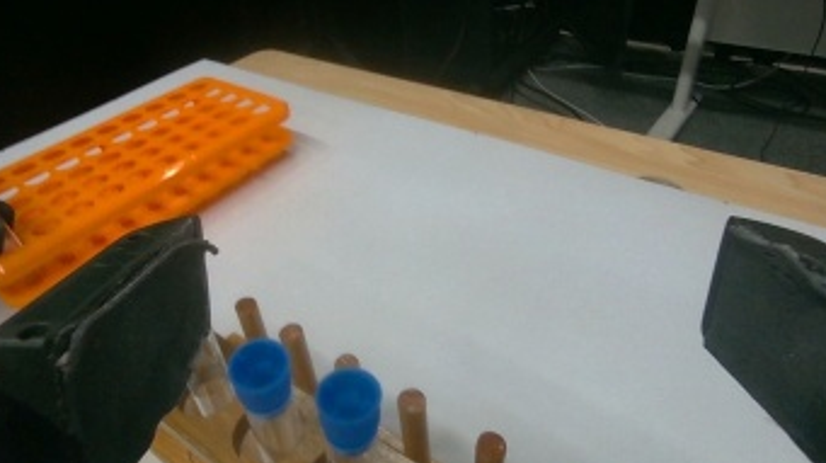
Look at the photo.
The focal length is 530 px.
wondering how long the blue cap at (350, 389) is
I'd put the blue cap at (350, 389) at 21 millimeters.
